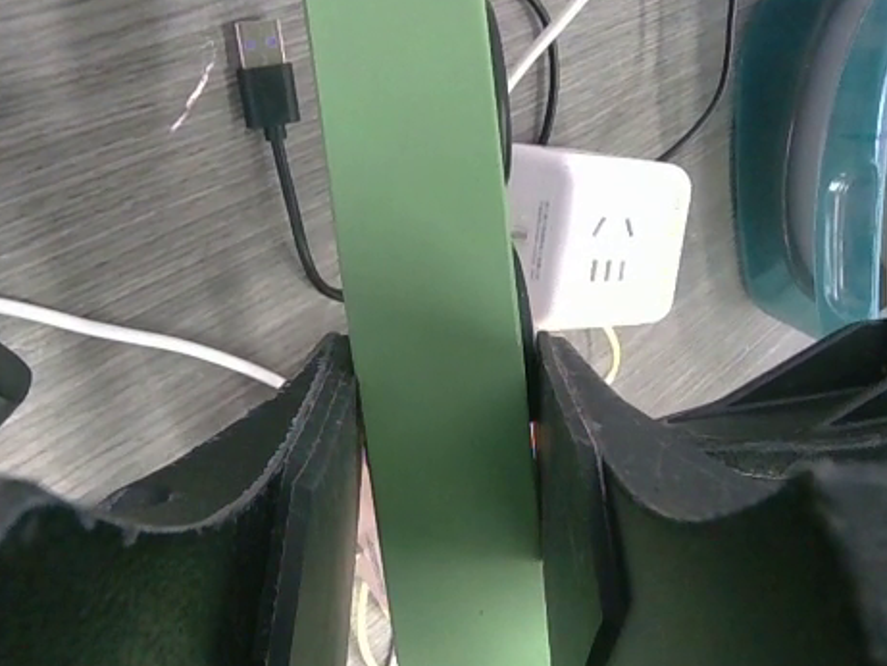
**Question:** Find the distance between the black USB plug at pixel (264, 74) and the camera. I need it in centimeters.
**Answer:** 20.7 cm

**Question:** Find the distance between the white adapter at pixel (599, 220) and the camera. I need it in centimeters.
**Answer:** 24.0 cm

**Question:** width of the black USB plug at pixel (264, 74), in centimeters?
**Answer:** 1.6 cm

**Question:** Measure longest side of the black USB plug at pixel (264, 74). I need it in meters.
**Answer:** 0.032 m

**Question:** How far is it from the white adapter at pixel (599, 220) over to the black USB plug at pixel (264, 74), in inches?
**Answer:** 4.3 in

